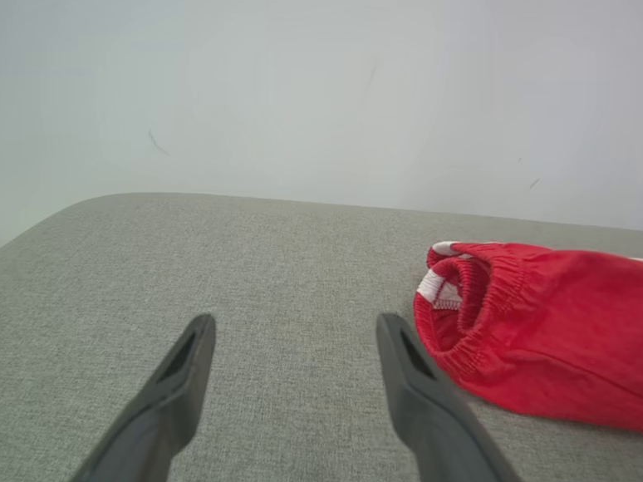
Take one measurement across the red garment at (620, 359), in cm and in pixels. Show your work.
Real size ≈ 8.4 cm
Endpoints: (610, 425), (637, 260)
Apparent size = √((637 - 610)² + (425 - 260)²) = 167 px
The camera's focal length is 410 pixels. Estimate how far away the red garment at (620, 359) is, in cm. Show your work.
Depth = focal length · real size / apparent size = 410 · 8.4 / 167 = 20.6 cm
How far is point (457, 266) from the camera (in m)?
0.224
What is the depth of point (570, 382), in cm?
18.9
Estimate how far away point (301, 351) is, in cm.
23.4
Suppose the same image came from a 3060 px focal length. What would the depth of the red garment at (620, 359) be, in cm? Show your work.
Depth = focal length · real size / apparent size = 3060 · 8.4 / 167 = 153.9 cm
